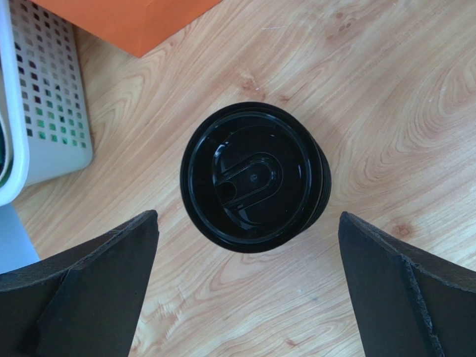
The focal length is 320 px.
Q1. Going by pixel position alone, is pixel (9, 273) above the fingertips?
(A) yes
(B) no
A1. B

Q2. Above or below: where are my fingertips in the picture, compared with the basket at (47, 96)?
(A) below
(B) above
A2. A

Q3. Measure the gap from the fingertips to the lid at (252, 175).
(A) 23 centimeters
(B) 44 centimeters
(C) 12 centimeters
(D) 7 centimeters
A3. D

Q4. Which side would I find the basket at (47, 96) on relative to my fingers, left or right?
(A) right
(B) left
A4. B

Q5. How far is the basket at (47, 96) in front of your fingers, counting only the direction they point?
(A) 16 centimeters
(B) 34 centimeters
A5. A

